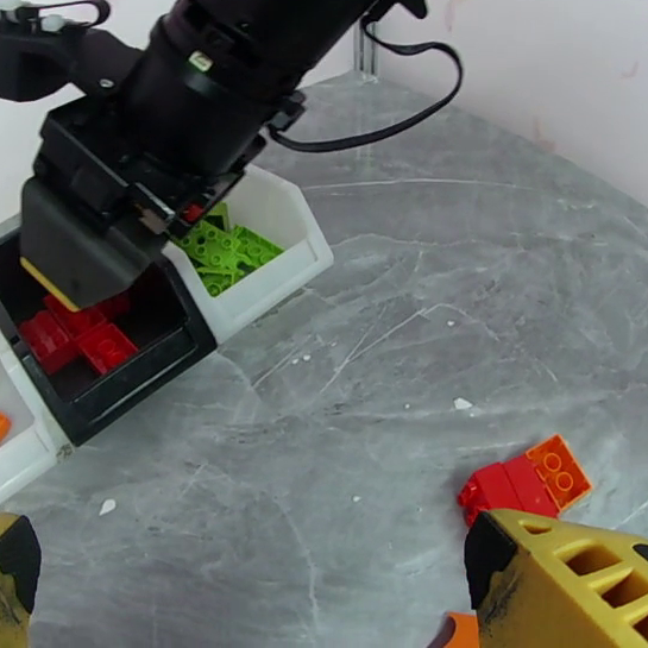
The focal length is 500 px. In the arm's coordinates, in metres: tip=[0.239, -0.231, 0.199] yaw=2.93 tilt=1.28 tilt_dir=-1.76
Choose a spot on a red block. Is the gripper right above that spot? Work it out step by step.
Red block: at (52, 347)
Spot straight below the gripper: (280, 640)
Offset right in the image ~ -0.166 m
Offset up in the image ~ 0.202 m
Image right, in the arm's axes = (cos(yaw), sin(yaw)) = (cos(2.93), sin(2.93)) = (-0.978, 0.210)
Image up, in the arm's axes = (-sin(yaw), cos(yaw)) = (-0.210, -0.978)
Move = offset right * image right + offset up * image up = -0.166 * (-0.978, 0.210) + 0.202 * (-0.210, -0.978) = (0.120, -0.232) m
New position = tip + move = (0.239, -0.231) + (0.120, -0.232) = (0.359, -0.463) m
Distance to move = sqrt(0.120**2 + (-0.232)**2) = 0.261 m
Lined up (within 0.02 m)? 0.261 >= 0.02, so no
